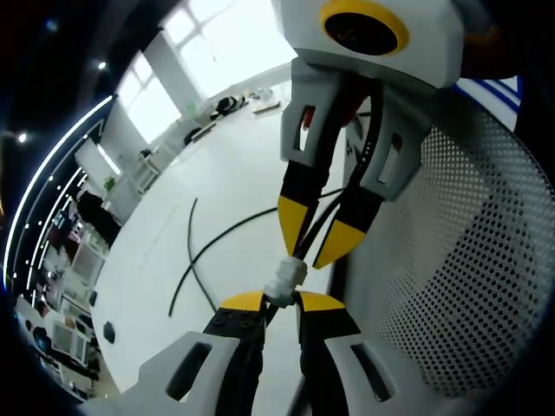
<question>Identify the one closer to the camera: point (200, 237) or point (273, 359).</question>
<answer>point (273, 359)</answer>
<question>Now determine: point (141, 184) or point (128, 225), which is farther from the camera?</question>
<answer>point (141, 184)</answer>
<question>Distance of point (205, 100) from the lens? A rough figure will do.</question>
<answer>~223 centimetres</answer>
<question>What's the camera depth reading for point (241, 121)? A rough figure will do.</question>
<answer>~97 centimetres</answer>
